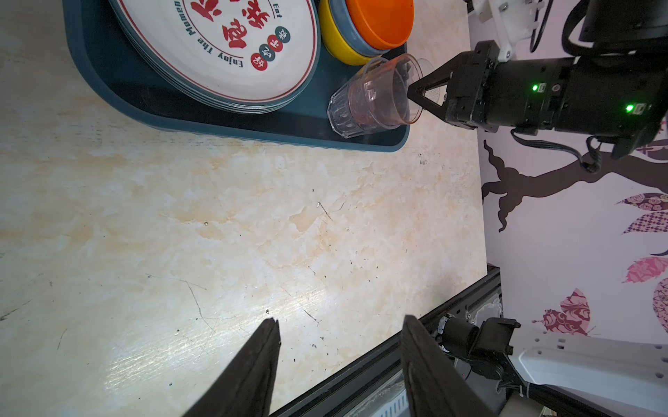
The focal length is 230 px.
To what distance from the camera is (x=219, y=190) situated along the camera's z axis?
26.4cm

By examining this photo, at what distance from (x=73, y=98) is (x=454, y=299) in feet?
2.215

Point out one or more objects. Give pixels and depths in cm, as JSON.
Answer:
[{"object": "faceted cup", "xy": [341, 117], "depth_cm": 32.4}]

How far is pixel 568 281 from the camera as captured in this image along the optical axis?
57.5 cm

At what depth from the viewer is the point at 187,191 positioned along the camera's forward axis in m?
0.246

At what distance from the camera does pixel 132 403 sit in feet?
0.707

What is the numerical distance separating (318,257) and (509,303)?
670mm

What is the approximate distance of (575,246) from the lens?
55.9 centimetres

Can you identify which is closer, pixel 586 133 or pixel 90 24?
pixel 90 24

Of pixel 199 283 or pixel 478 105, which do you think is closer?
pixel 478 105

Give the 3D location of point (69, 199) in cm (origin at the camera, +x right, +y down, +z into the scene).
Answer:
(-22.6, 0.1, 19.7)

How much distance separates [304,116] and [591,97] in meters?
0.286

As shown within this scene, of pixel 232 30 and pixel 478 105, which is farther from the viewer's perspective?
pixel 232 30

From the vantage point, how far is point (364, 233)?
38.9 centimetres

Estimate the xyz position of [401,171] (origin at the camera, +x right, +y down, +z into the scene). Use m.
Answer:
(0.124, -0.049, 0.449)

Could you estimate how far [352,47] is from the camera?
0.302 meters

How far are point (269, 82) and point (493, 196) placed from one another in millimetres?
697

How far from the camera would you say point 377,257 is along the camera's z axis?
40.5 cm
